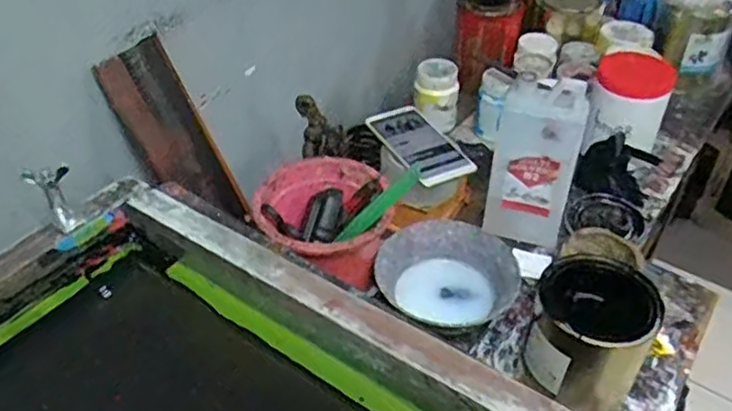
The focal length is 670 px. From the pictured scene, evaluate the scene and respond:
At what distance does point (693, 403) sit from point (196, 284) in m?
1.414

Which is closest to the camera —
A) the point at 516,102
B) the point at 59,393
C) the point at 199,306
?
the point at 59,393

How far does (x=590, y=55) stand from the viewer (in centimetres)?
106.8

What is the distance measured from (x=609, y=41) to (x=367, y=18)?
0.394m

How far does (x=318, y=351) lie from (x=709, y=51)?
3.021ft

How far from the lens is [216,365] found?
525 millimetres

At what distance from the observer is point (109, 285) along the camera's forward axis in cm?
58.7

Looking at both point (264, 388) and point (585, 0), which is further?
point (585, 0)

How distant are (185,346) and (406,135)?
1.418 ft

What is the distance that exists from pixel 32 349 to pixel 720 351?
1835 millimetres

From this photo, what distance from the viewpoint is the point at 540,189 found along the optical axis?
80.9 cm

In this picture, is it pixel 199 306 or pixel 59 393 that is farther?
pixel 199 306

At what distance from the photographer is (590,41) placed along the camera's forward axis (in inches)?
43.18

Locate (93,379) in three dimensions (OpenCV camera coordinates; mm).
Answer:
(-210, 135, 519)

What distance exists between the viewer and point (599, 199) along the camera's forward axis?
2.998 ft

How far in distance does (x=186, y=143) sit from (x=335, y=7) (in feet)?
1.473

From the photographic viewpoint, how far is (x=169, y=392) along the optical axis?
511 millimetres

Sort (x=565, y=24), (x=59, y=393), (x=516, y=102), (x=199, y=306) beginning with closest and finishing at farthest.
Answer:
1. (x=59, y=393)
2. (x=199, y=306)
3. (x=516, y=102)
4. (x=565, y=24)

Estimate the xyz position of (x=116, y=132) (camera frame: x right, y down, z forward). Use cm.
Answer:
(-29.5, -8.6, 79.6)

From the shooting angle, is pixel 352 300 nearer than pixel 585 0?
Yes

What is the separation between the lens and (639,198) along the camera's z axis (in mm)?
942

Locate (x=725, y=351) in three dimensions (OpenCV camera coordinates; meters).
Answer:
(0.989, 0.401, 1.850)

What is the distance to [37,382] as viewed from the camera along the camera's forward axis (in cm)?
51.2
